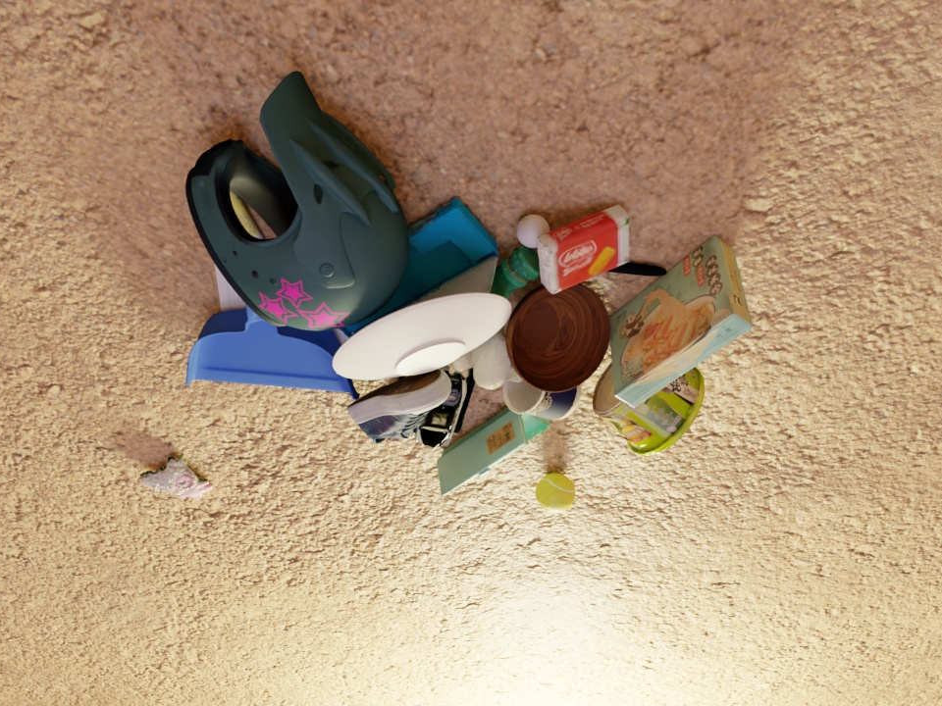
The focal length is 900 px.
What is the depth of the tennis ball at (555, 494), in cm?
147.4
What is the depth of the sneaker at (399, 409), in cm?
125.1
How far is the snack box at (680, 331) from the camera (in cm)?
113.1
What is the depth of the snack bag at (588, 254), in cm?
108.7
